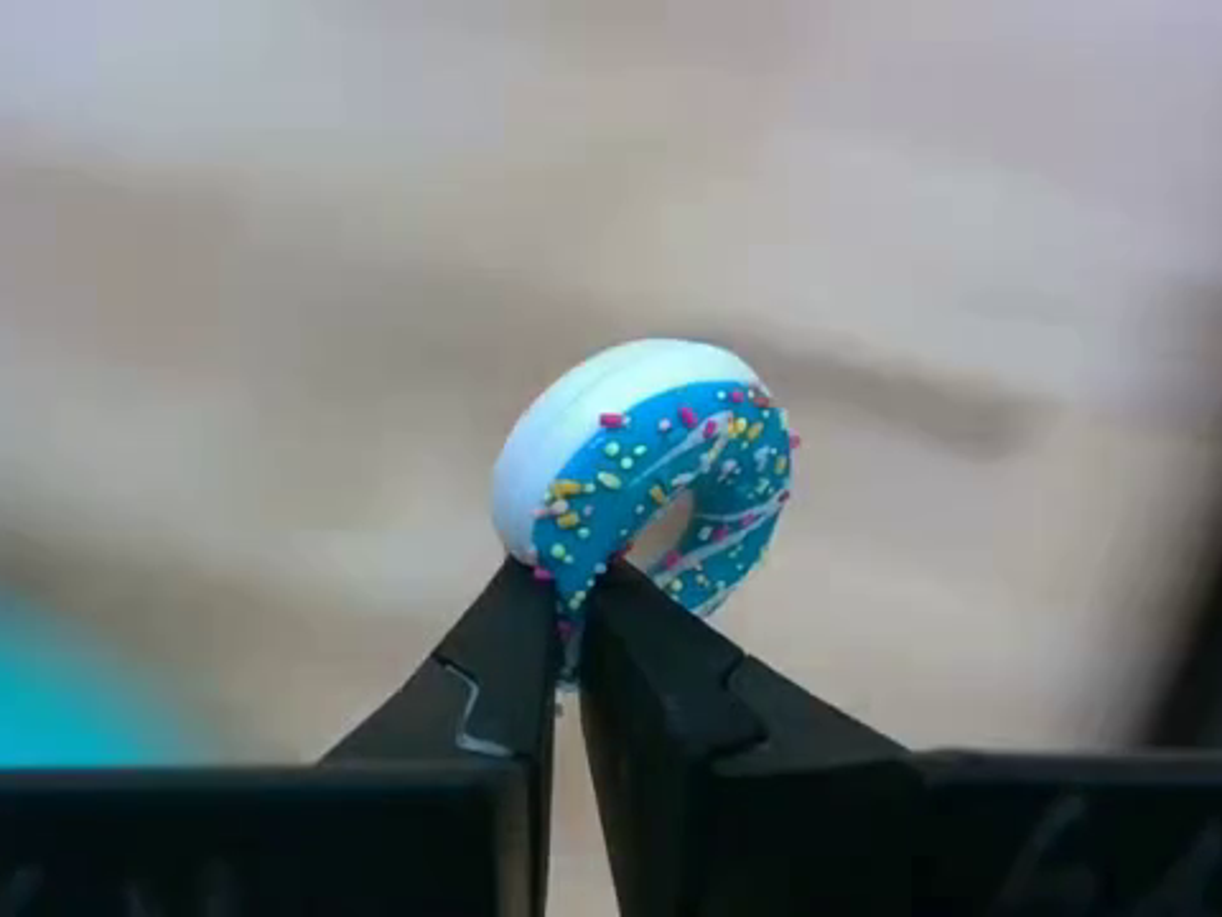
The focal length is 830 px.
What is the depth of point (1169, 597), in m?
0.19
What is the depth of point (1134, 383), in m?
0.18
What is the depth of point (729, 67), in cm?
17.2
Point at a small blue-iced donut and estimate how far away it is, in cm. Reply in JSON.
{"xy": [660, 424], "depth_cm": 9.7}
